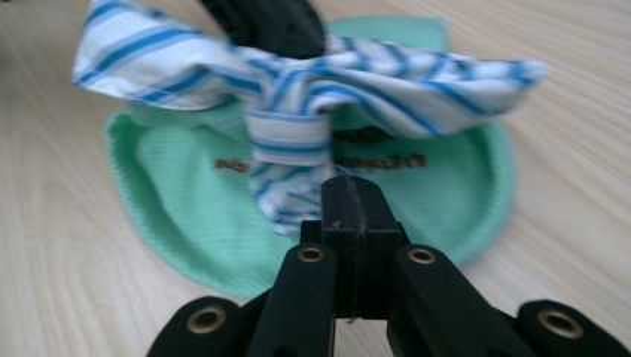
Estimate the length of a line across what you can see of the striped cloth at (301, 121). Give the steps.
True span: about 5.4 cm
Edge pixels: (285, 232), (311, 60)
Span in the image = sqrt((311 - 285)^2 + (232 - 60)^2) = 174 px
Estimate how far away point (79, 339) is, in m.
0.126
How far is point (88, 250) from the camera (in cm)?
14.4
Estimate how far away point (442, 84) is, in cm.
8.2
